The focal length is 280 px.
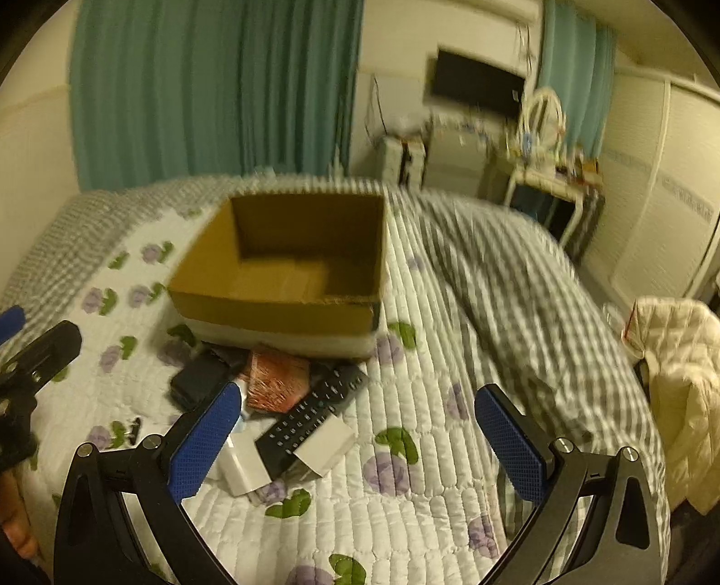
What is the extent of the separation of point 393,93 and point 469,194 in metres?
0.914

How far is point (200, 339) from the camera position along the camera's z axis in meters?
0.268

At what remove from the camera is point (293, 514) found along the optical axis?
17.0 cm

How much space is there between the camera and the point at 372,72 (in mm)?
1557

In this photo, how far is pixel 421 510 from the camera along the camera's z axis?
0.177m

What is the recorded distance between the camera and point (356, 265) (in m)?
0.394

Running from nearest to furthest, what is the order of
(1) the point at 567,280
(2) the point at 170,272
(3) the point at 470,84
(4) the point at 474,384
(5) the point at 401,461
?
(5) the point at 401,461 → (4) the point at 474,384 → (1) the point at 567,280 → (2) the point at 170,272 → (3) the point at 470,84

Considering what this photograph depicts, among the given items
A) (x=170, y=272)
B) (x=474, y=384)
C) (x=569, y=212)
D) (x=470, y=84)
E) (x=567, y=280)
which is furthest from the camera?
(x=569, y=212)

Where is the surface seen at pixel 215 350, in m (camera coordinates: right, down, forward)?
(-0.163, 0.064, 0.283)

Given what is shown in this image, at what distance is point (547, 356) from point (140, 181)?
1530 mm

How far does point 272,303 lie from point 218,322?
0.228 ft

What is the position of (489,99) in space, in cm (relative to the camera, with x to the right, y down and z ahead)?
(94.0, -142.2, 153.2)

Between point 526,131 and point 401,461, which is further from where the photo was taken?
point 526,131

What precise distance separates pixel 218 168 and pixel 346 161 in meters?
0.956

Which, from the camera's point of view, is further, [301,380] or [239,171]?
[239,171]

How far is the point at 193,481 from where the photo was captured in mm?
59

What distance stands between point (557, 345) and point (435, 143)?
165.0cm

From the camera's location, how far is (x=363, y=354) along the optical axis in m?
0.271

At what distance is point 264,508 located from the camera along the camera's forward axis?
16.9 centimetres

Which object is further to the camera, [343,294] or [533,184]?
[533,184]

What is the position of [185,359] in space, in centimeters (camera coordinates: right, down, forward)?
(-20.3, 7.6, 27.4)

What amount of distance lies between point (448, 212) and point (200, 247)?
0.421 metres

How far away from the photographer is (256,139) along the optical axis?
1.877 metres
